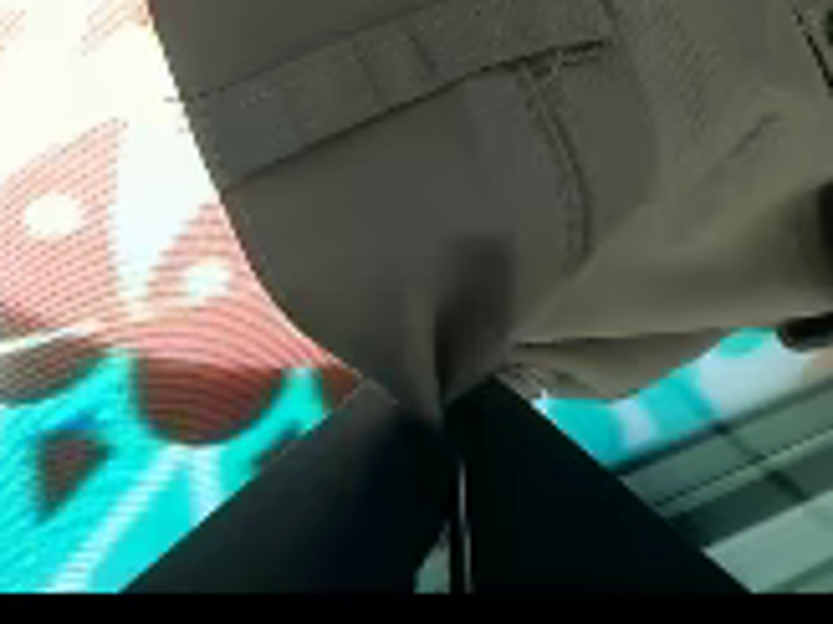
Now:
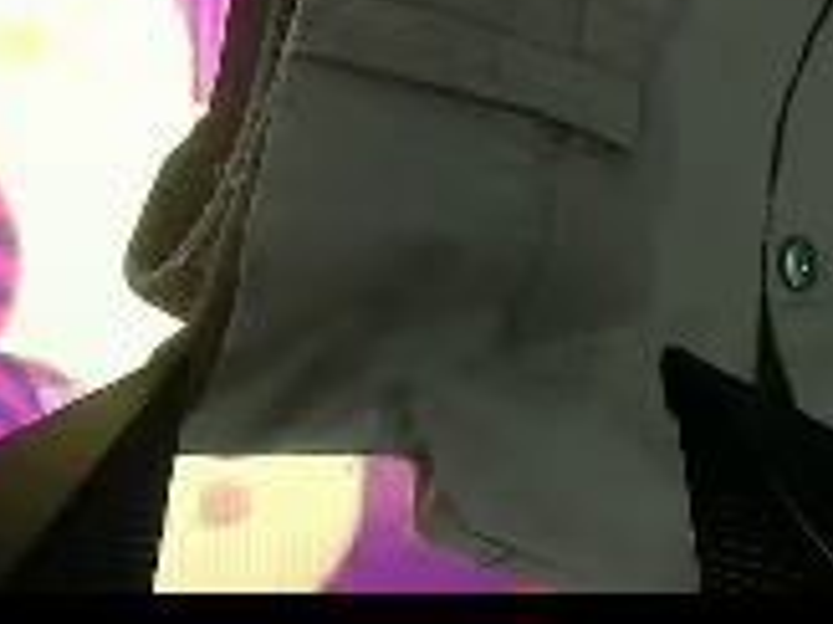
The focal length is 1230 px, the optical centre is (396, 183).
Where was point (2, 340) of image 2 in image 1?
out of view
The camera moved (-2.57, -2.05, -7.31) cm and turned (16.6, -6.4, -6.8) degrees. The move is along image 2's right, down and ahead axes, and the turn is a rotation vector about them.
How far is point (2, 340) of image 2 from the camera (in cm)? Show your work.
In image 1: out of view, so can't triangulate
Estimated depth ≈ 21.6 cm
